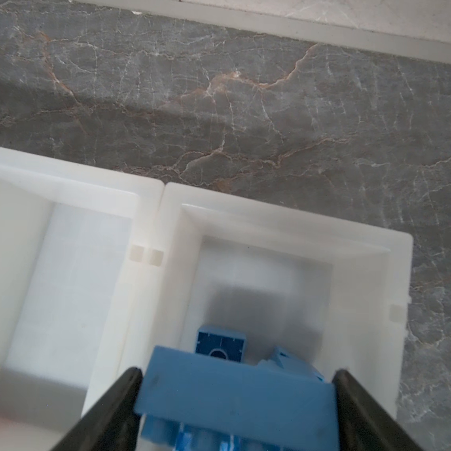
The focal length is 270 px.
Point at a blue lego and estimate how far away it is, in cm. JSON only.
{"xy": [221, 343], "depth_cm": 16.6}
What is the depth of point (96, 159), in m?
0.22
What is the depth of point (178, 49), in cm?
23.5
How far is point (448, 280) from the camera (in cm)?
19.7
